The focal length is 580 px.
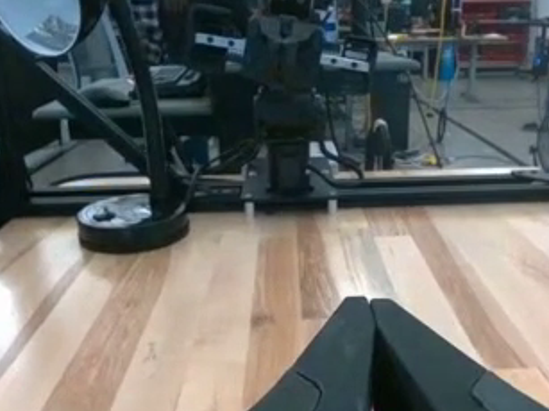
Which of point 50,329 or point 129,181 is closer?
point 50,329

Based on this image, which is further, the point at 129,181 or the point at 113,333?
the point at 129,181

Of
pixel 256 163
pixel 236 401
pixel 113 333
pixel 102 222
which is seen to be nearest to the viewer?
pixel 236 401

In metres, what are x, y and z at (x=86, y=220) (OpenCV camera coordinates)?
(-0.209, 0.017, 0.665)

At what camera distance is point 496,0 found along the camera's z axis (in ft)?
14.467

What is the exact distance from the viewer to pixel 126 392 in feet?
1.333

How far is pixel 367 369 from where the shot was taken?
75 mm

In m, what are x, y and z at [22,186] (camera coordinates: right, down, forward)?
(-0.321, -0.023, 0.765)

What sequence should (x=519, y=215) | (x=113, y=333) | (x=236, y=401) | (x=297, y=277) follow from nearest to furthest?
(x=236, y=401)
(x=113, y=333)
(x=297, y=277)
(x=519, y=215)

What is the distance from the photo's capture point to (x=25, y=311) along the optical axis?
52.5 centimetres

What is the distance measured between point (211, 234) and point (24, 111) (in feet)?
0.945

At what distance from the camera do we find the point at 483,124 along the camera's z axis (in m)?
4.150

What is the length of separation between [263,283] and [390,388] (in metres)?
0.481

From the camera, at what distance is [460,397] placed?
2.59 inches

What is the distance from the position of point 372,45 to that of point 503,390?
55.8cm

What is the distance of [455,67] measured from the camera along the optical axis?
4.498 metres

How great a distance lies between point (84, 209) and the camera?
2.292 feet

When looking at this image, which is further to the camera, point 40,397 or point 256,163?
point 256,163

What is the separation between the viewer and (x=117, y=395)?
1.320 feet

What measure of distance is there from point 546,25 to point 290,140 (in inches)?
171.47

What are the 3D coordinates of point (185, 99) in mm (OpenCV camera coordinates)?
(-189, -227, 1265)

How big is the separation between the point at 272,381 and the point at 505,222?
16.25 inches

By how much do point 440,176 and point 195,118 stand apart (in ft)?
1.868
